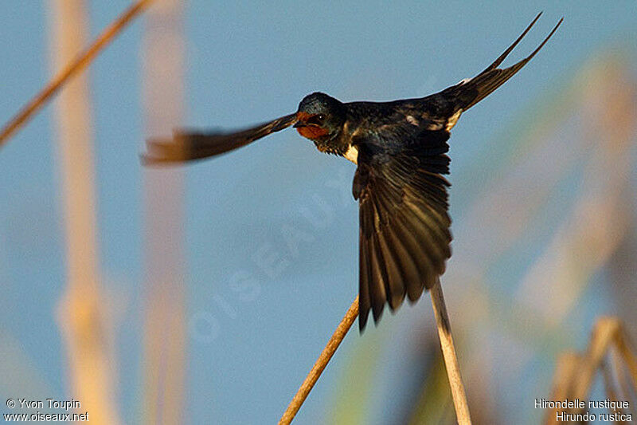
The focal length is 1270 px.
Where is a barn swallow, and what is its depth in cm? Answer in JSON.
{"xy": [379, 175], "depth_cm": 56.9}
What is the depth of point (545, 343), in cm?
61.4
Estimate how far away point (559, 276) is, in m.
0.66
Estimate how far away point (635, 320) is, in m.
0.64
